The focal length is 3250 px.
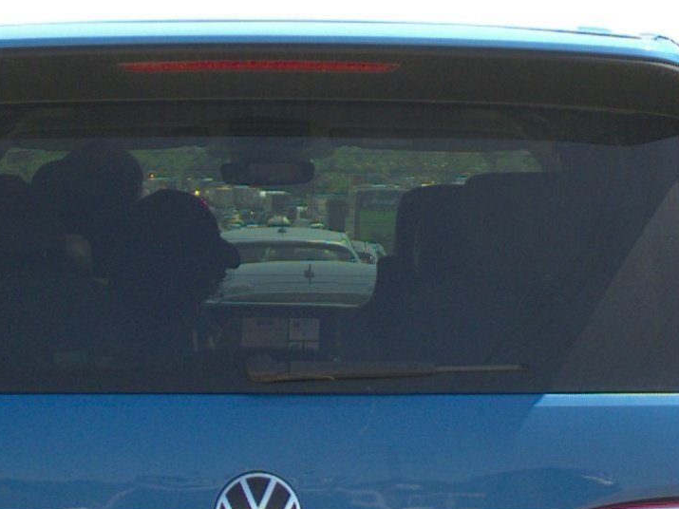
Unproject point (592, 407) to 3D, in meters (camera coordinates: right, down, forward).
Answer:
(0.38, 0.23, 4.85)

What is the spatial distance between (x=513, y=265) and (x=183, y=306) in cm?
51

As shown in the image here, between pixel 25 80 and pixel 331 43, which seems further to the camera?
pixel 331 43

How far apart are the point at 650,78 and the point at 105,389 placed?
936mm

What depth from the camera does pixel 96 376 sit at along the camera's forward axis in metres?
5.04

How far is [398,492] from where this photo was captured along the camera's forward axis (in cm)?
481

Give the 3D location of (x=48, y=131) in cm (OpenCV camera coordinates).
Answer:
(-44, -19, 494)

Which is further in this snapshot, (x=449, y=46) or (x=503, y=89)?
(x=449, y=46)

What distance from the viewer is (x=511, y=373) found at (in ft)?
16.2

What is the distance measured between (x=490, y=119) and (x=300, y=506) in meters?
0.66

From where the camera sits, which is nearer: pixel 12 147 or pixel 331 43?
pixel 12 147

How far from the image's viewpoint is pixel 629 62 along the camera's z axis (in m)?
5.11

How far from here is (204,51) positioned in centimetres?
487

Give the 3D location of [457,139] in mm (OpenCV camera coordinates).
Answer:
(177, -173, 4908)

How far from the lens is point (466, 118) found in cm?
493

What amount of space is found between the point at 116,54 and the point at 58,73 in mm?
214

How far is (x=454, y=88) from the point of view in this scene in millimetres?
4836

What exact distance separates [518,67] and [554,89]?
7 cm

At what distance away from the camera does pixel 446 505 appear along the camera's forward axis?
15.8 ft

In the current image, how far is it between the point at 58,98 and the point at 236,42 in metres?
0.51

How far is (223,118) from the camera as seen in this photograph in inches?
194
